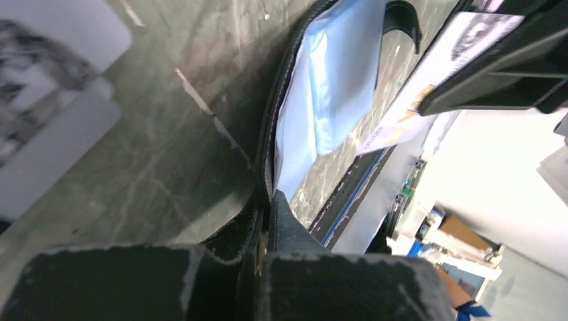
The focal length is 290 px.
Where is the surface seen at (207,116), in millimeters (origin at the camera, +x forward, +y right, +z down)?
(113, -30, -18)

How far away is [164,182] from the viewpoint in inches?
4.36

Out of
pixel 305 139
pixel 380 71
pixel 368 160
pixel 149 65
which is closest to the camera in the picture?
pixel 149 65

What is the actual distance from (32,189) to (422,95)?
15.8 cm

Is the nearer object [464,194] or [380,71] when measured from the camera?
[380,71]

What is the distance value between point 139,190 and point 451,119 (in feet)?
2.475

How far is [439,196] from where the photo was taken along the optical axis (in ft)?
7.022

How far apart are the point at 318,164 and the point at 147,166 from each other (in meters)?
0.149

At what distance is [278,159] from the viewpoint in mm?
140

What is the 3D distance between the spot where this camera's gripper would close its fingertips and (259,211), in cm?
4.2

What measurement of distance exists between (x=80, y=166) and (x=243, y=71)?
0.067m

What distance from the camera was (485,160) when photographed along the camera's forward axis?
4.675 ft

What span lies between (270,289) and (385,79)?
271 millimetres

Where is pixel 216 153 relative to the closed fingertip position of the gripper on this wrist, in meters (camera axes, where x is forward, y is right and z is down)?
(-0.022, -0.023, -0.021)

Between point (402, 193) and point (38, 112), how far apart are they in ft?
2.748

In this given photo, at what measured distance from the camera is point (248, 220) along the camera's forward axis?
3.90 inches

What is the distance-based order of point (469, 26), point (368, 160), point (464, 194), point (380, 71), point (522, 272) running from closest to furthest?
point (469, 26) < point (380, 71) < point (368, 160) < point (464, 194) < point (522, 272)

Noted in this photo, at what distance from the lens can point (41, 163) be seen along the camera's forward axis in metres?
0.066

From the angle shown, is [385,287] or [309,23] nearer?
[385,287]

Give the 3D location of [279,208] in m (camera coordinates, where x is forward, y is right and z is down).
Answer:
(0.113, -0.001, 0.018)

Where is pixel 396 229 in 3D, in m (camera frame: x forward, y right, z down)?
(1.012, 0.399, 0.235)

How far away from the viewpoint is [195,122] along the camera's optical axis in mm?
110

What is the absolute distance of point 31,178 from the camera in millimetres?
66

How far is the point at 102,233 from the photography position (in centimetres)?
9.9

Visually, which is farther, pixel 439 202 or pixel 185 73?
pixel 439 202

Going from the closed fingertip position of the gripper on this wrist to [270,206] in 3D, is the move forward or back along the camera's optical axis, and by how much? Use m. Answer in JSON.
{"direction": "back", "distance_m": 0.034}

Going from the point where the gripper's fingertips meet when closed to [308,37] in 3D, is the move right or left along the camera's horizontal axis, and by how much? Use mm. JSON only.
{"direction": "right", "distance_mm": 18}
